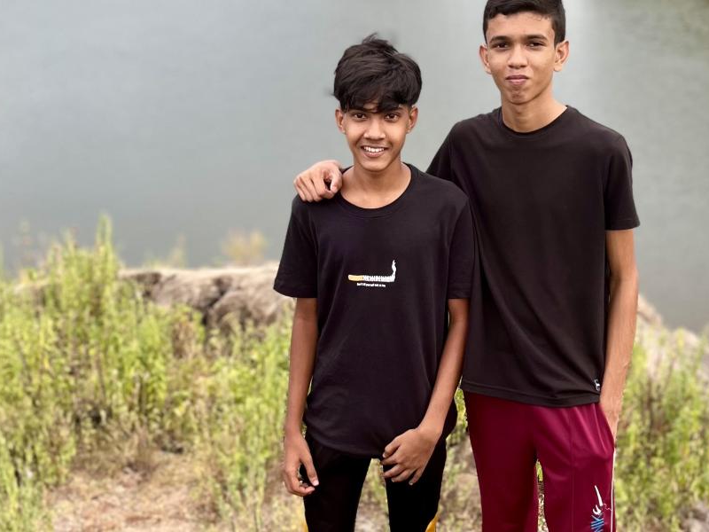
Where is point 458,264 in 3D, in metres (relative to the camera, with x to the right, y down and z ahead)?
(0.26, 0.00, 2.25)

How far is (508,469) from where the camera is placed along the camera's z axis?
2.44m

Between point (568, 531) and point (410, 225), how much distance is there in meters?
0.90

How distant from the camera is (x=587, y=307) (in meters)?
2.29

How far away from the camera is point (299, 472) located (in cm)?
240

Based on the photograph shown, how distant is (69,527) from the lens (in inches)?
143

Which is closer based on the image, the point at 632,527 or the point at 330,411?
the point at 330,411

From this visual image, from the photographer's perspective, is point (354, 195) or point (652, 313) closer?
point (354, 195)

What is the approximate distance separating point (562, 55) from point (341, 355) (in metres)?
0.96

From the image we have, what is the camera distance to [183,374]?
448cm

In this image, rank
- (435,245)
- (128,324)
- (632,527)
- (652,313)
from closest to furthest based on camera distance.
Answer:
(435,245) → (632,527) → (128,324) → (652,313)

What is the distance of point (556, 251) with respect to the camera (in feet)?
7.41

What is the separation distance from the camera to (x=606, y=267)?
236 centimetres

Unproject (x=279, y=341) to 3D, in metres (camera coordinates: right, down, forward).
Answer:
(-0.37, 0.38, 4.58)

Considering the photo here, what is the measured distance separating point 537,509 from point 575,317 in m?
0.62

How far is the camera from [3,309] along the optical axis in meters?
5.21

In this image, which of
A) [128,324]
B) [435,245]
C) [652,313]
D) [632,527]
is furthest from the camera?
[652,313]

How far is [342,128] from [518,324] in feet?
2.19

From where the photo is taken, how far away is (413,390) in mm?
2264

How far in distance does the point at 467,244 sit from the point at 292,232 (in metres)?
0.44

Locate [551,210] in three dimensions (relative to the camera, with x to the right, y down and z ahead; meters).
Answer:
(0.48, -0.14, 2.23)

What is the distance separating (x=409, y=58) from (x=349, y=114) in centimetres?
22

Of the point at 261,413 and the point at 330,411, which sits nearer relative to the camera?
the point at 330,411
